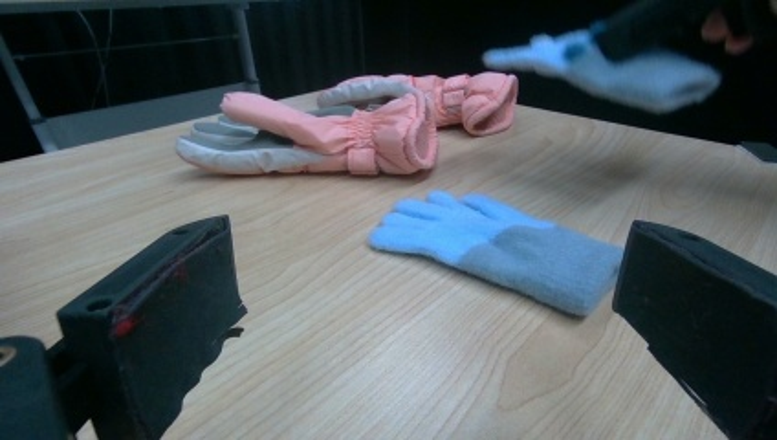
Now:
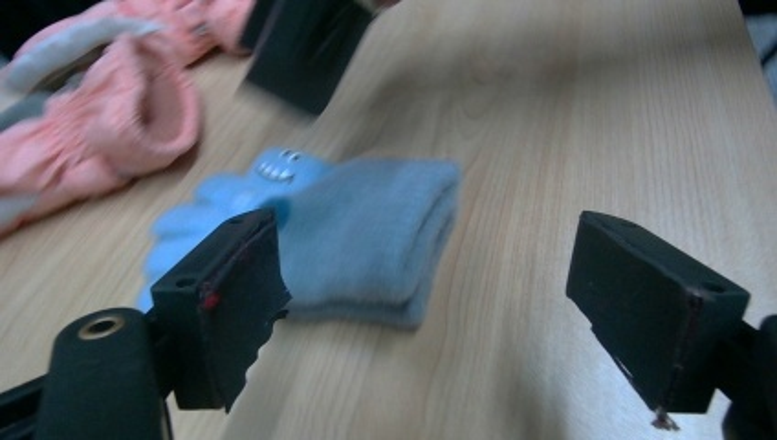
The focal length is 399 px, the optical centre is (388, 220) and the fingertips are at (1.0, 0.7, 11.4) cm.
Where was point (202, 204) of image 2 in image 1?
[431, 203]
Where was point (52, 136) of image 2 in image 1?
[355, 127]
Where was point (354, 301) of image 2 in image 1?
[534, 292]
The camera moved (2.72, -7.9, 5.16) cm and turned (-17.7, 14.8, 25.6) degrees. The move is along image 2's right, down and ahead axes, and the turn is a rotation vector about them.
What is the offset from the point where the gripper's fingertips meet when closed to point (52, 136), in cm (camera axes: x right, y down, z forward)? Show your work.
Match in image 1: (355, 127)
Lens distortion: small
With the camera's turn undone = (355, 127) rotated by (17.7, -14.8, -25.6) degrees = (161, 29)
Disparity in x = 161 − 52 = 109 px
Pixels from centre = 161 − 388 = -227 px
Depth = (focal length × move right − pixels from centre × move ahead) / disparity = (399 × 2.72 − (-227) × 5.16) / 109 = (1085.28 − (-1171.32)) / 109 = 2256.6 / 109 = 20.7 cm
Right of the camera ≈ -17.7 cm
Down from the camera ≈ -4.4 cm
From the fingertips = (right, down, depth) − fingertips = (-17.7, -4.4, 20.7) − (1.0, 0.7, 11.4) = (-18.7, -5.1, 9.3) cm
Between the fingers? no
